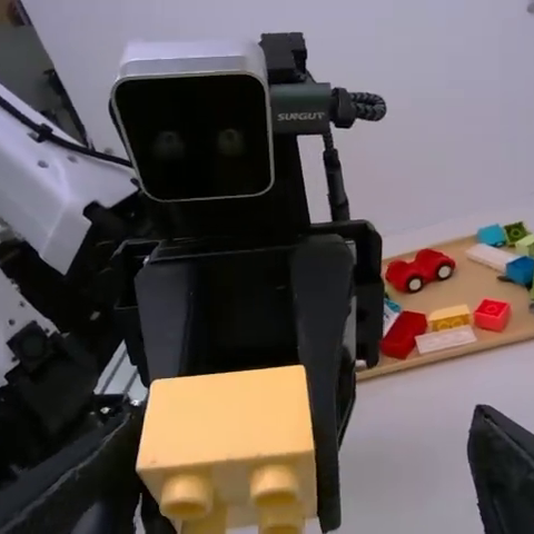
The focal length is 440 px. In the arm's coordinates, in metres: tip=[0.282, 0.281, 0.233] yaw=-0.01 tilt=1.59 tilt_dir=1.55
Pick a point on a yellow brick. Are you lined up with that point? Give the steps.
Yellow brick: pixel (227, 417)
Spot straight below the gripper: (308, 432)
Offset right in the picture: about -0.012 m
Offset up in the picture: about -0.008 m (as if seen from straight overhead; perspective puts the point's pixel above the landing spot)
Picture right, in the arm's axes = (cos(yaw), sin(yaw)) = (cos(-0.01), sin(-0.01)) = (1.000, -0.010)
Picture up, in the arm's axes = (-sin(yaw), cos(yaw)) = (0.010, 1.000)
Move = offset right * picture right + offset up * picture up = -0.012 * (1.000, -0.010) + (-0.008) * (0.010, 1.000) = (-0.012, -0.008) m
Goal = tip + move = (0.282, 0.281) + (-0.012, -0.008) = (0.270, 0.273) m
Length of the move = sqrt((-0.012)^2 + (-0.008)^2) = 0.014 m
Lined up (within 0.02 m)? 0.014 < 0.02, so yes
